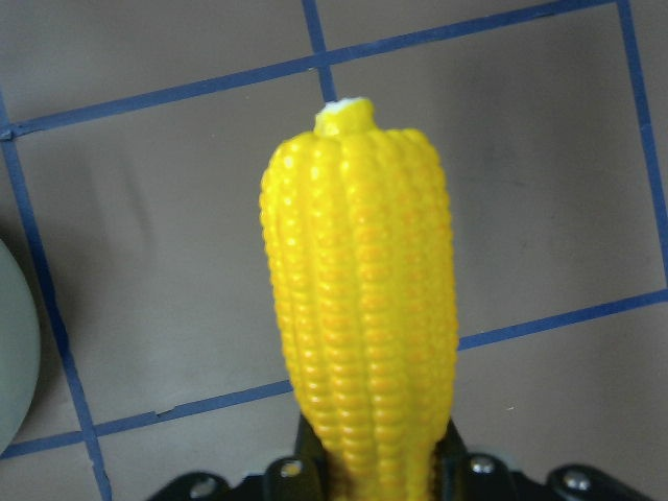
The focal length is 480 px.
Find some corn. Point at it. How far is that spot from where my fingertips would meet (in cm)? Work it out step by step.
Where the fingertips would meet: at (372, 426), depth ≈ 16.0 cm
Corn: at (356, 216), depth ≈ 11.7 cm
Forward = object depth − fingertip depth = 11.7 − 16.0 = -4.3 cm
Right of the fingertips ≈ -0.7 cm
Down from the fingertips ≈ -6.6 cm
Total distance = √(forward² + right² + down²) = √((-4.3)² + (-0.7)² + (-6.6)²) = 7.9 cm
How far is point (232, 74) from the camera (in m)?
0.359
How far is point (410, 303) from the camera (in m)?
0.123
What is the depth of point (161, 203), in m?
0.367
